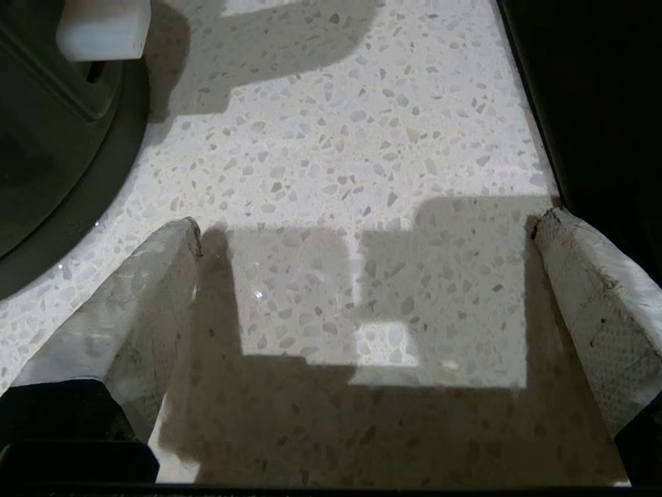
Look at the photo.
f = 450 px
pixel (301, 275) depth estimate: 124 mm
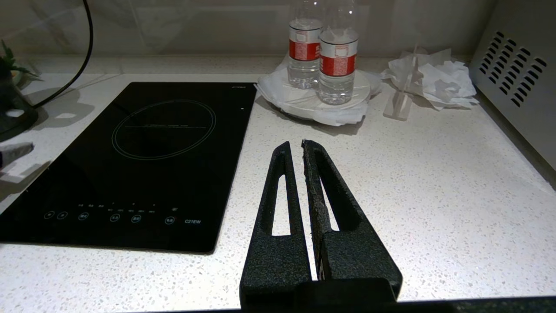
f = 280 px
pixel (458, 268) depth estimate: 313 mm
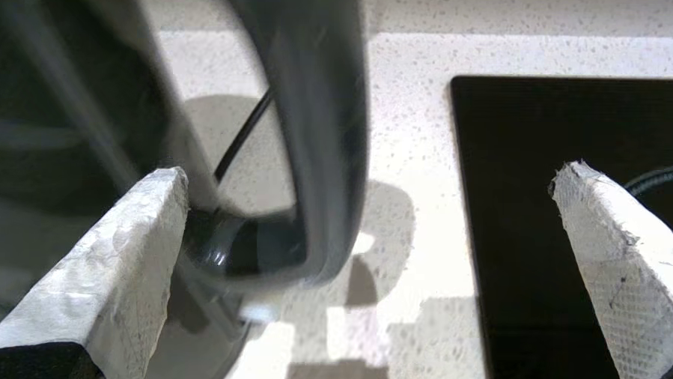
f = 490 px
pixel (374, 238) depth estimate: 283 mm
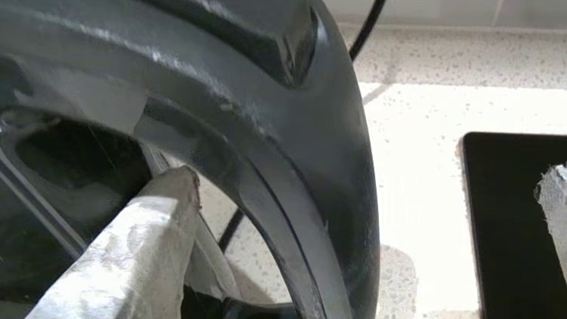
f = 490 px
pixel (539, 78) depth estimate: 365 mm
